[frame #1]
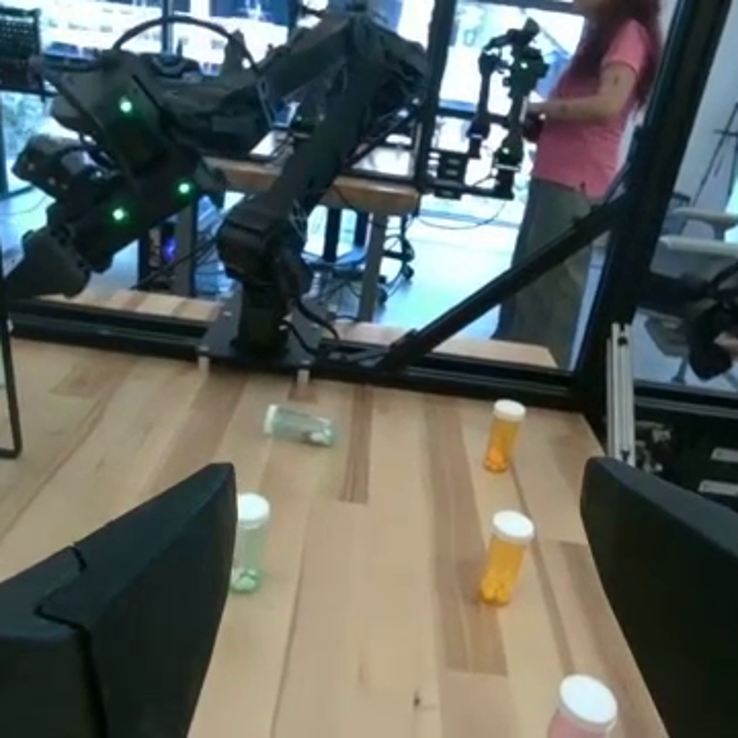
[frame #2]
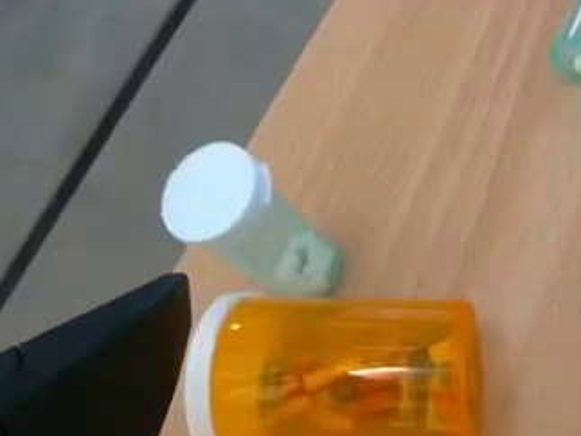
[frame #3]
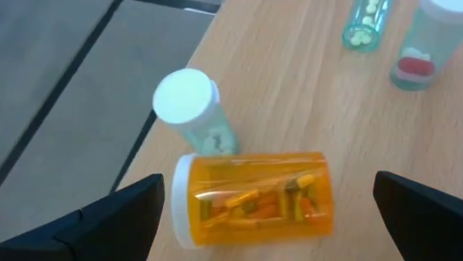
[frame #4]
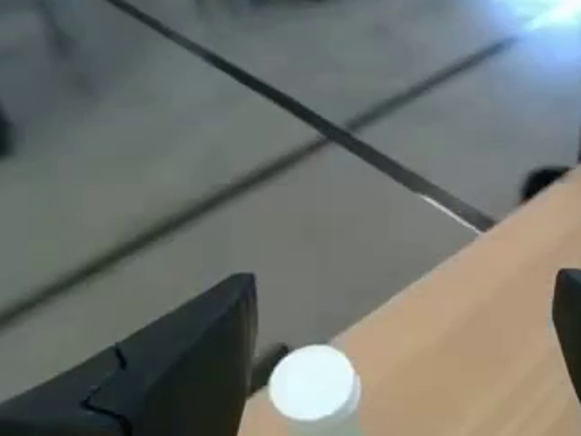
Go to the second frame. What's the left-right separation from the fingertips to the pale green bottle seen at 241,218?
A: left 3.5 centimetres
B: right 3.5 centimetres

A

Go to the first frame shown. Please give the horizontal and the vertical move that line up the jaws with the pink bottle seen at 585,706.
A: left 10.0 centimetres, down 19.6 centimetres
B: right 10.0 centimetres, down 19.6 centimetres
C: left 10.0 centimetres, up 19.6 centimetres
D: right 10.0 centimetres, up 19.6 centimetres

B

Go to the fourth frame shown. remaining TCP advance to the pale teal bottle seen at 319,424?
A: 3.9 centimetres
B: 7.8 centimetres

A

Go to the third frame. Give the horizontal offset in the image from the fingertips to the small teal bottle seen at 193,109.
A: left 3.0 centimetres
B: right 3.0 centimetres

A

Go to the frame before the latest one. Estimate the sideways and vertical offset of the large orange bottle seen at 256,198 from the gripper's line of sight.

Left 0.4 centimetres, down 1.3 centimetres.

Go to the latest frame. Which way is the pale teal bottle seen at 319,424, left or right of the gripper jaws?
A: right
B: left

B

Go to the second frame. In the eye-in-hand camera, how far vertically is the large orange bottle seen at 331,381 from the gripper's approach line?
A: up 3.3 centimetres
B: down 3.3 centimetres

B

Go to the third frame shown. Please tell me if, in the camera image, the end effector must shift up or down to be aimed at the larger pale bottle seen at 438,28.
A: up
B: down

A

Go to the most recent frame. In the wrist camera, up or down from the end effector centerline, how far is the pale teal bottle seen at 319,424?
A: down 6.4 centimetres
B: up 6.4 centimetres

A

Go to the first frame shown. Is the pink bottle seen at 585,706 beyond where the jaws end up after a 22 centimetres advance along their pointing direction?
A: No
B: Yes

A

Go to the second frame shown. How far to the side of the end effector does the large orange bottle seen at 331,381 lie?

Left 1.5 centimetres.

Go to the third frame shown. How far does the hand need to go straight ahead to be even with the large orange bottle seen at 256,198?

1.1 centimetres.

